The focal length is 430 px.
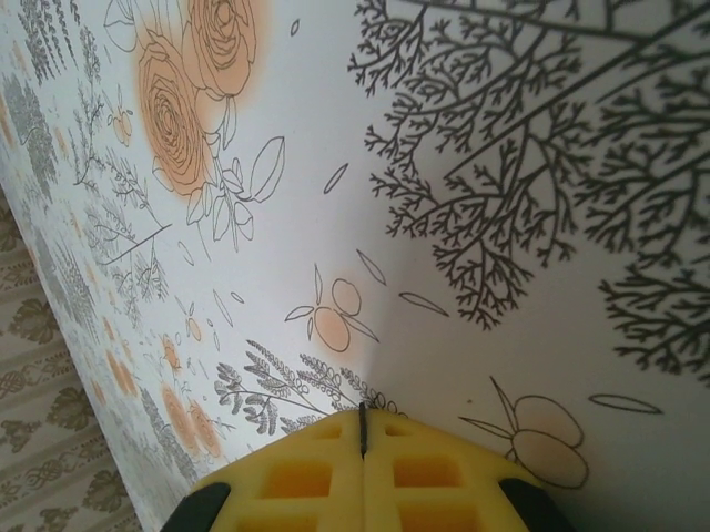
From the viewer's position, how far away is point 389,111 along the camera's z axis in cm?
6.4

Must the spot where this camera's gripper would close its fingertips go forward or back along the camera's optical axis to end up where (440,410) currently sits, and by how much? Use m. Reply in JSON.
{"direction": "back", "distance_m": 0.017}

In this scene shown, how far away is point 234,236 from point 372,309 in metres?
0.050

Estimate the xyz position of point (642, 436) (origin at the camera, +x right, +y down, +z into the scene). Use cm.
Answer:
(3.4, 2.1, 5.2)

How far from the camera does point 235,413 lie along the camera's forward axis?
0.525ft

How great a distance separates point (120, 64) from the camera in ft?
0.444

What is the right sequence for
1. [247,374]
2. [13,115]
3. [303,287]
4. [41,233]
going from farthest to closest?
1. [41,233]
2. [13,115]
3. [247,374]
4. [303,287]

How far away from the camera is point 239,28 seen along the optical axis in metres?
0.084

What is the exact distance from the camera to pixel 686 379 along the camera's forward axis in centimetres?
4.6

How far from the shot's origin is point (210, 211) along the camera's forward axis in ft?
0.394

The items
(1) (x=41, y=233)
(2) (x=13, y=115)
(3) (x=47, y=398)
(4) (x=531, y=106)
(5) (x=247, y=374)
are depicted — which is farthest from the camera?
(3) (x=47, y=398)

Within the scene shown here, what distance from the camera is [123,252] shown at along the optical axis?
205 millimetres

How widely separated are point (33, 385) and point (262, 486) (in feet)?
2.402

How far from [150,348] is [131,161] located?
0.113 metres

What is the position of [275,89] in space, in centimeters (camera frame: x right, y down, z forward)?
(-1.6, -3.4, 8.2)

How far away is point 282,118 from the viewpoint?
8.3 cm

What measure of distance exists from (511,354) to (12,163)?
20.28 inches

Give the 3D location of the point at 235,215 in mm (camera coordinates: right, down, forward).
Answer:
(-31, -13, 110)

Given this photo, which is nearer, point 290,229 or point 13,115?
point 290,229

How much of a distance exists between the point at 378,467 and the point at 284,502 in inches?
0.61

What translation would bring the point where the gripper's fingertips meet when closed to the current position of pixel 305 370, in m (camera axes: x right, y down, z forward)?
(-0.014, -0.009, 0.015)

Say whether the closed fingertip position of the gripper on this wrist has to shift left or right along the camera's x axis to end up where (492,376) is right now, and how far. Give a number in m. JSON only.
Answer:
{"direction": "right", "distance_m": 0.019}

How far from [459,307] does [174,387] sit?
0.192 metres

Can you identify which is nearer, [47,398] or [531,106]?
[531,106]

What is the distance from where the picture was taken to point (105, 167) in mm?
182

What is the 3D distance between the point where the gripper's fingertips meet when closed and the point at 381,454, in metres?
0.024
